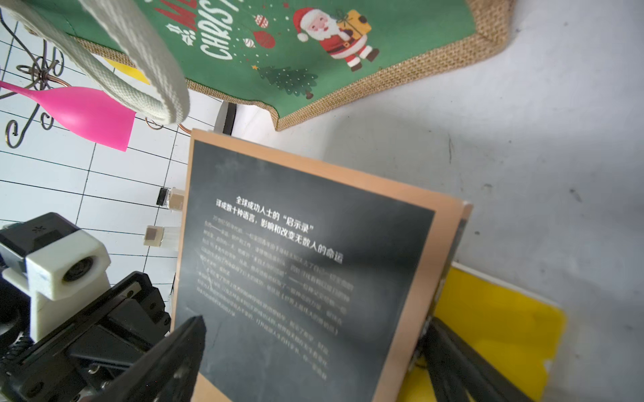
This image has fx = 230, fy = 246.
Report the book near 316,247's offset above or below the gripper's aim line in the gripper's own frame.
up 1.2 in
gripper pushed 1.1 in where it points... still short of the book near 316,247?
no
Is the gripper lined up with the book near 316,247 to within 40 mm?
yes
